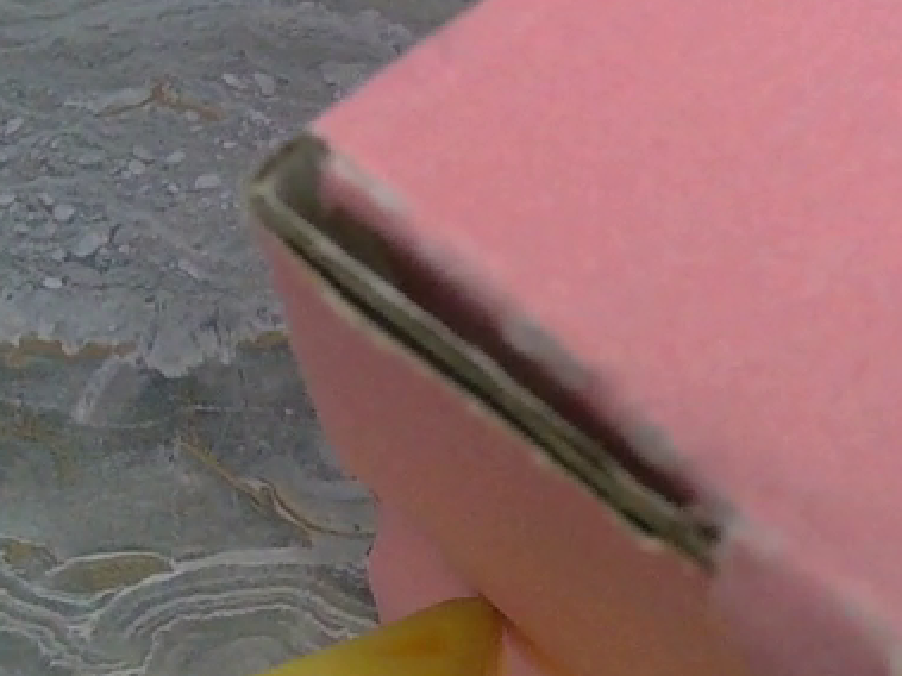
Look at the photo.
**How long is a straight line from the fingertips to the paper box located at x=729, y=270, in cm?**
The gap is 6.2 centimeters.

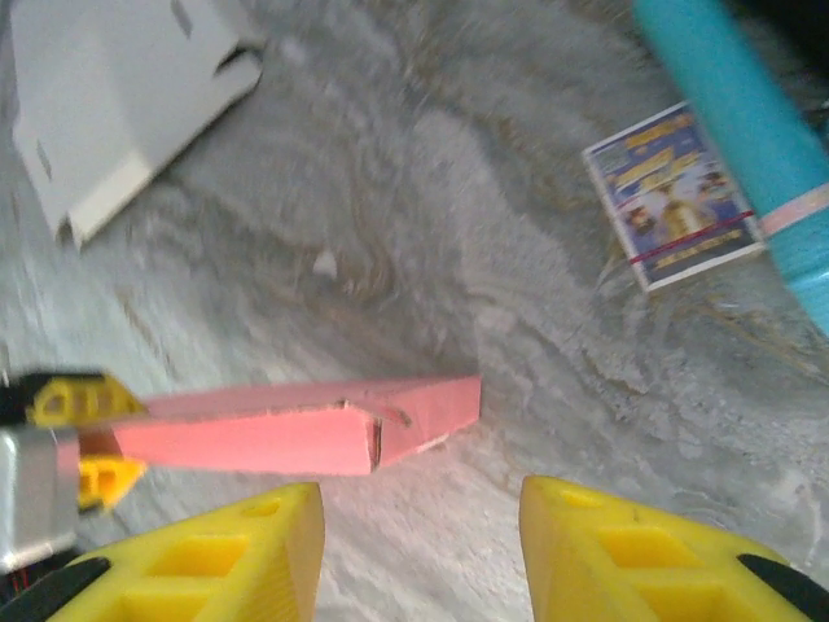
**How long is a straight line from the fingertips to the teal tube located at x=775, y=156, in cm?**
The gap is 23.5 centimeters.

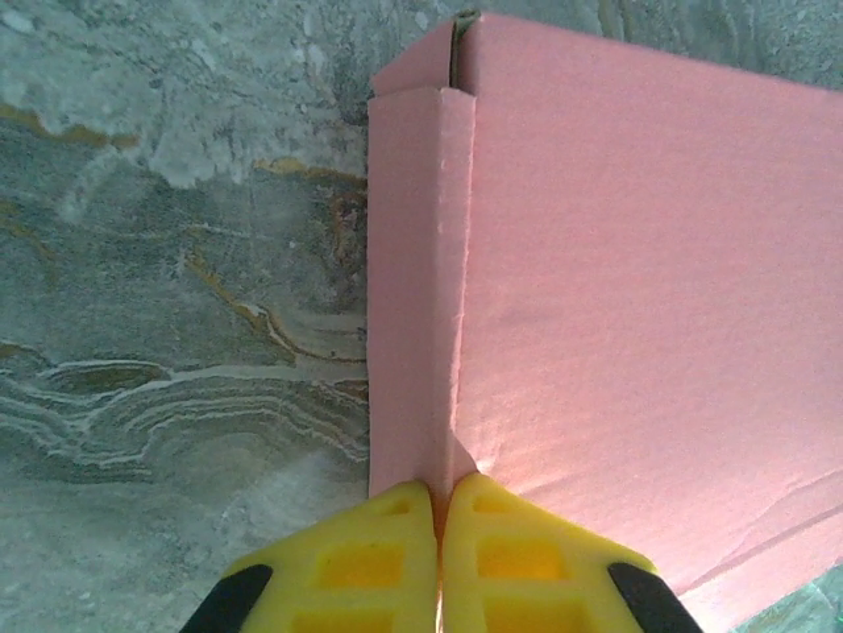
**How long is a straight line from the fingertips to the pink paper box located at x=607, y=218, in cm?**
The gap is 6.1 centimeters.

